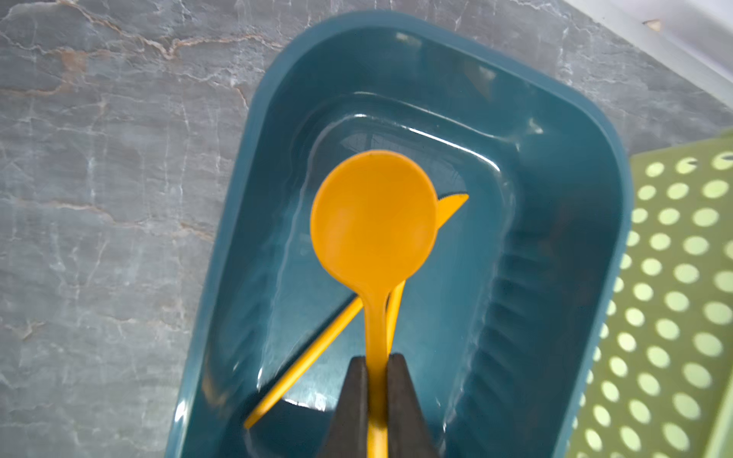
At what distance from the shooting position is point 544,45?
0.568ft

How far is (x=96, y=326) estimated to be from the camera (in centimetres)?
14.6

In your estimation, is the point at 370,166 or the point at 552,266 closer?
the point at 370,166

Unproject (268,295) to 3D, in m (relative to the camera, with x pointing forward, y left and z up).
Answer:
(0.148, 0.059, -0.038)

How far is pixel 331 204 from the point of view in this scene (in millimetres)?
78

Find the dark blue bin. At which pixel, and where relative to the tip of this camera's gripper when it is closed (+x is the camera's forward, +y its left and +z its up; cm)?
(595, 166), offset (2.5, -10.4, 7.6)

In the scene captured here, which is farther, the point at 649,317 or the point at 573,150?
the point at 649,317

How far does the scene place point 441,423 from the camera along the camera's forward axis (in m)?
0.18

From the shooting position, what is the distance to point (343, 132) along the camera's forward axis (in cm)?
14.9

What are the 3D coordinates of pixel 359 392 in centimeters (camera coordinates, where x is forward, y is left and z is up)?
(7.4, 0.3, -4.5)

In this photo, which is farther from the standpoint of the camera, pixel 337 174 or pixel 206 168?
pixel 206 168

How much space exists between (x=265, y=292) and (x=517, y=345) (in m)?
0.15

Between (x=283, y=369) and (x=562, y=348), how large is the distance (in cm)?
15.2

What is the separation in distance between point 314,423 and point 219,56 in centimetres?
21.4

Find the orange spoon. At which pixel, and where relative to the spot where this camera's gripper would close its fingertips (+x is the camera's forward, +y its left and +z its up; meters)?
(374, 216), offset (-0.014, -0.002, 0.053)

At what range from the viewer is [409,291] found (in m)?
0.17

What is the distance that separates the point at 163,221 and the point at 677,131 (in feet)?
1.17

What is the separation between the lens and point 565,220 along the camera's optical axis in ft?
0.45

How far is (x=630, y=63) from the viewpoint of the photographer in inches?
7.28
